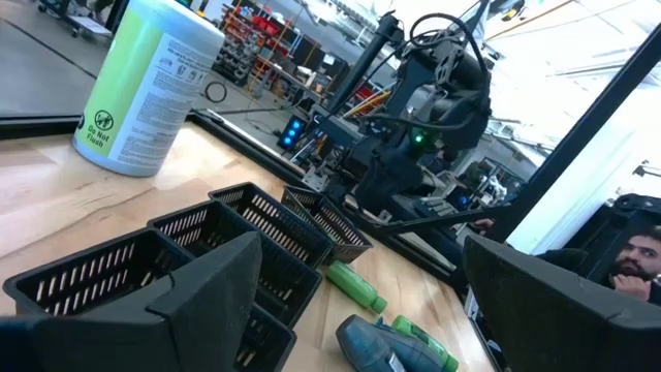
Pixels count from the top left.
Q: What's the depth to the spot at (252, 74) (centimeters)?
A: About 464.9cm.
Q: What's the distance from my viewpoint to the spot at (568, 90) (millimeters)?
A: About 4118mm.
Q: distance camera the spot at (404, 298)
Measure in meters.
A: About 0.614m.
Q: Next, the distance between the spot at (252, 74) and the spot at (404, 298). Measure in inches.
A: About 180.8in.
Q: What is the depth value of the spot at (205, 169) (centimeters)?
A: About 59.1cm.
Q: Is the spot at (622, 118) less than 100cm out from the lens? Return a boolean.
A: False
